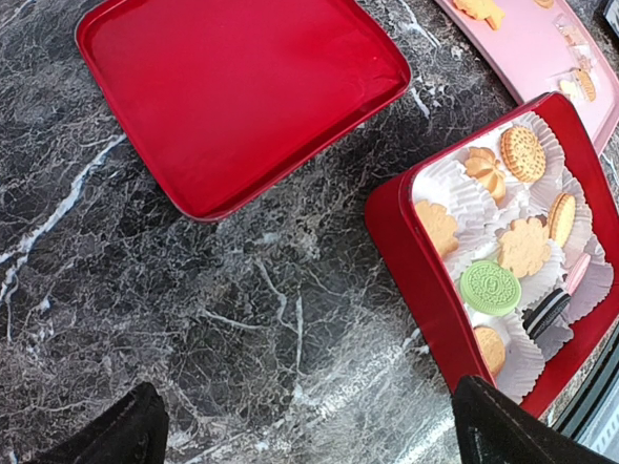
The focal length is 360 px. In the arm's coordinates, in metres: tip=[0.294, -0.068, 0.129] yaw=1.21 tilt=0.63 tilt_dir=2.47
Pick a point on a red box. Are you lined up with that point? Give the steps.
Red box: at (415, 267)
Spot straight below the gripper: (267, 339)
Offset right in the picture ≈ 0.078 m
Offset up in the picture ≈ 0.041 m
Picture right, in the arm's axes = (cos(yaw), sin(yaw)) = (cos(1.21), sin(1.21)) = (0.353, 0.936)
Picture up, in the arm's axes = (-sin(yaw), cos(yaw)) = (-0.936, 0.353)
Move = offset right · picture right + offset up · picture up = 0.078 · (0.353, 0.936) + 0.041 · (-0.936, 0.353) = (-0.011, 0.087) m
Target = tip + move = (0.294, -0.068) + (-0.011, 0.087) = (0.283, 0.019) m
Length of the move = √((-0.011)² + 0.087²) = 0.088 m
Lined up (within 0.02 m)? 0.088 ≥ 0.02, so no
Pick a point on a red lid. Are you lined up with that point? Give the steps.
Red lid: at (233, 67)
Spot straight below the gripper: (267, 339)
Offset right in the picture ≈ -0.025 m
Offset up in the picture ≈ 0.173 m
Picture right, in the arm's axes = (cos(yaw), sin(yaw)) = (cos(1.21), sin(1.21)) = (0.353, 0.936)
Picture up, in the arm's axes = (-sin(yaw), cos(yaw)) = (-0.936, 0.353)
Move = offset right · picture right + offset up · picture up = -0.025 · (0.353, 0.936) + 0.173 · (-0.936, 0.353) = (-0.171, 0.038) m
Target = tip + move = (0.294, -0.068) + (-0.171, 0.038) = (0.123, -0.030) m
Length of the move = √((-0.171)² + 0.038²) = 0.175 m
Lined up (within 0.02 m)? 0.175 ≥ 0.02, so no
